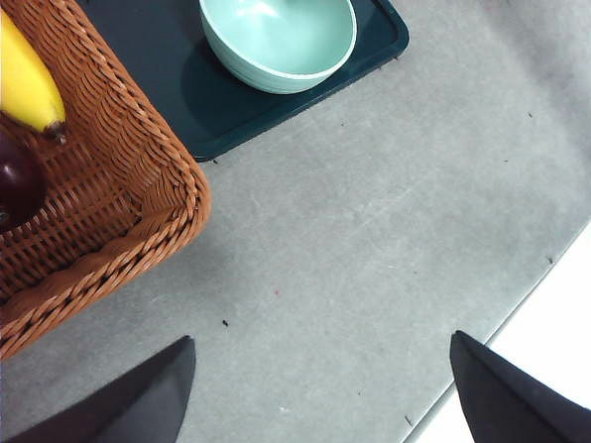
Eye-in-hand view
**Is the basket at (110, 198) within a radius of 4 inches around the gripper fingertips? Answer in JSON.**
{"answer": false}

